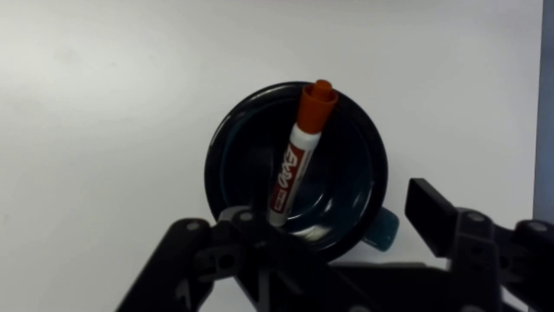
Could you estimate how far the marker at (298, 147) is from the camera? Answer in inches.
7.1 in

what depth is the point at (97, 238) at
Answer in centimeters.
24.5 cm

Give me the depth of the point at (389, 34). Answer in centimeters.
28.6 cm

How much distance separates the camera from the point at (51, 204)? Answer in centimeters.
24.1 cm

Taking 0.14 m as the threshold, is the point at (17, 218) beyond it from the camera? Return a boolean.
true

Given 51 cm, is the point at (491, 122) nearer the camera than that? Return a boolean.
true

